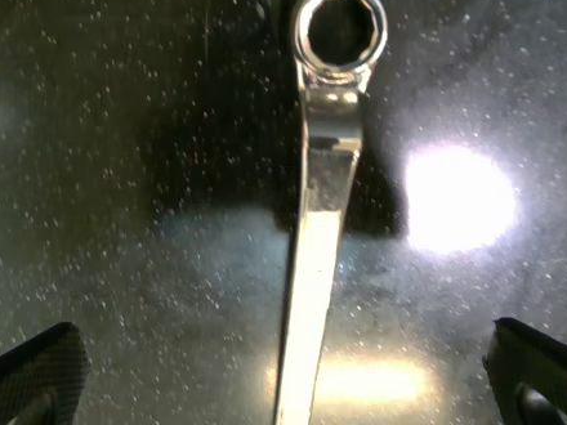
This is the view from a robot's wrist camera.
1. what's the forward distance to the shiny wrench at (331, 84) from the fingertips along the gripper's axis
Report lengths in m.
0.037
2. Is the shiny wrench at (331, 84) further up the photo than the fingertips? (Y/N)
Y
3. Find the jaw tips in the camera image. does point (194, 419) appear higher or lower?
lower
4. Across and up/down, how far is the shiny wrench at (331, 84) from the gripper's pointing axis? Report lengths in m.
right: 0.011 and up: 0.053
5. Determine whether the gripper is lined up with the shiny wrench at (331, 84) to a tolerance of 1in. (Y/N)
N
